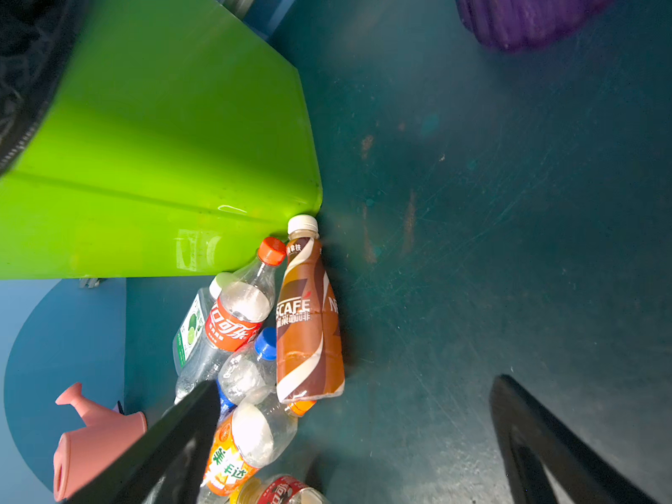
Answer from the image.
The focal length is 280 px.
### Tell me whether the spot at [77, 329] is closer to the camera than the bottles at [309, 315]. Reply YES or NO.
NO

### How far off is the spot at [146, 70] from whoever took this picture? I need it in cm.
It's 20.1 centimetres away.

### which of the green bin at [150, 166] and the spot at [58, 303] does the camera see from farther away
The spot at [58, 303] is more distant.

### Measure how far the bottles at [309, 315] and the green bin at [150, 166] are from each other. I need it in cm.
Straight line: 15.9 centimetres.

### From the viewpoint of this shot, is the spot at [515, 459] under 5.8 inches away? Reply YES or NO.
YES

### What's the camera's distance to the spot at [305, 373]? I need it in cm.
Depth: 23.4 centimetres.

